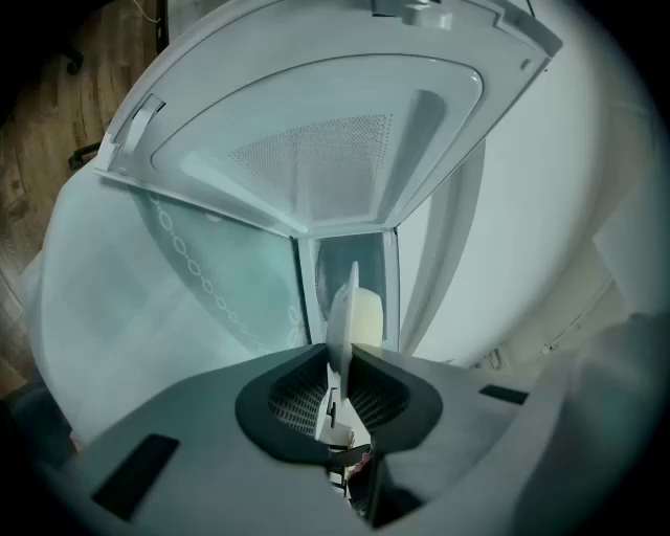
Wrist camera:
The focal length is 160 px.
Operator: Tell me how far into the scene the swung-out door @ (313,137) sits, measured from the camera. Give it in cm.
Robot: 9.0 cm, roughly.
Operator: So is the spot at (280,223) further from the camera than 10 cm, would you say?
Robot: Yes
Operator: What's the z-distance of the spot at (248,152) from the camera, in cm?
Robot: Roughly 9.0 cm.
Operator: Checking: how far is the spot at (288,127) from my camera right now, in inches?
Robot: Its depth is about 3.0 in.
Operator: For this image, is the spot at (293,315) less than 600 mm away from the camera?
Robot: Yes
